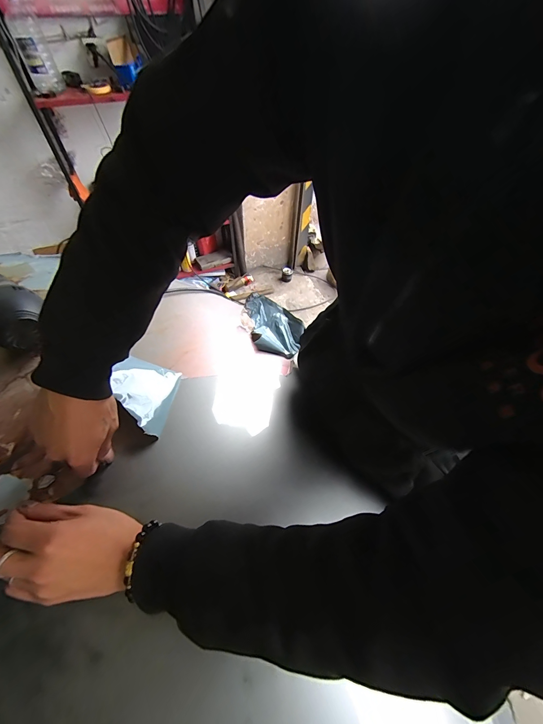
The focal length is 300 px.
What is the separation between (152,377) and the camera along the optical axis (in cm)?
45.3

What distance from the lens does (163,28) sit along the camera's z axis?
44.13 inches

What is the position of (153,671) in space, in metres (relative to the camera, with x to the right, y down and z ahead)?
(-0.107, 0.282, 0.269)

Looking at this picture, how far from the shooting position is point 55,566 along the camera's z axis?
0.244m

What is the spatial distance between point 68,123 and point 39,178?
289 millimetres

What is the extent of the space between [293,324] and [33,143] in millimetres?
1465

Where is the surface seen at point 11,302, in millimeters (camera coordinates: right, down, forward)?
(-374, -86, 426)

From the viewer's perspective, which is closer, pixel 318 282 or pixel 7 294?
pixel 7 294

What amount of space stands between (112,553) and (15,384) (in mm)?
315

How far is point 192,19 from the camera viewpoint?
1180 millimetres

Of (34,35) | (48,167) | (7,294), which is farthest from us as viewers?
(48,167)

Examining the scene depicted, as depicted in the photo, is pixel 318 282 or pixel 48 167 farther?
pixel 318 282

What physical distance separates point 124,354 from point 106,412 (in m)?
0.067

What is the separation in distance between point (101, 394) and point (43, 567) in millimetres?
148

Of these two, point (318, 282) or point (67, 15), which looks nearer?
point (67, 15)

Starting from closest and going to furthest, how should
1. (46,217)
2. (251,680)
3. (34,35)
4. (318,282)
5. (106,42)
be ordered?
(251,680)
(34,35)
(106,42)
(46,217)
(318,282)

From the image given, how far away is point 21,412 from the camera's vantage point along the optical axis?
0.403 metres

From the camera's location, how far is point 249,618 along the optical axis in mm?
217

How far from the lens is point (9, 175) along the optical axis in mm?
1290

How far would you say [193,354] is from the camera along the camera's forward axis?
54.3 cm

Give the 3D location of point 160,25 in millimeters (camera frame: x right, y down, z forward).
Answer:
(-416, -1263, 1111)

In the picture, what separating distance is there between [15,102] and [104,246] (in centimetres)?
148.1

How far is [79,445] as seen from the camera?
0.303 metres
